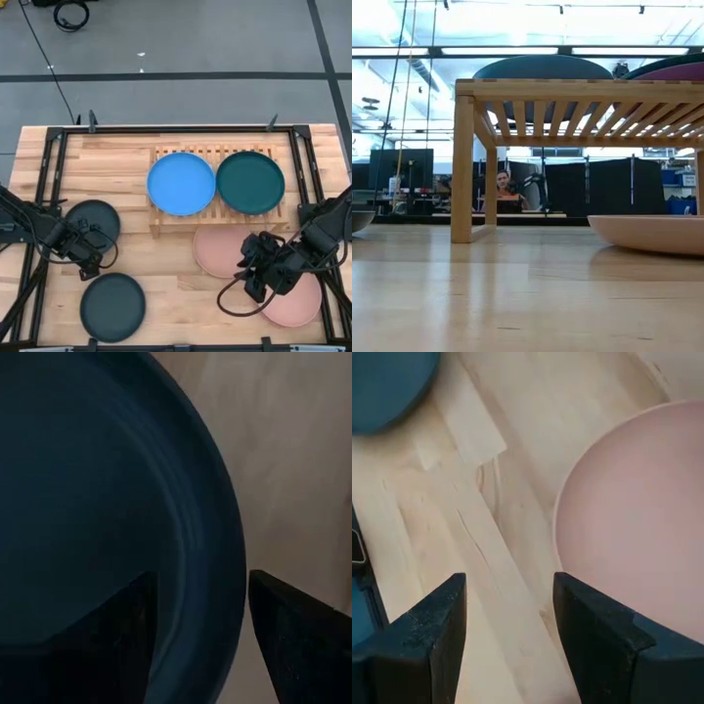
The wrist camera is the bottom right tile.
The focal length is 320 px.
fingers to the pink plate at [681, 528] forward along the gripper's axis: 13 cm.
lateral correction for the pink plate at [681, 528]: 14 cm right.
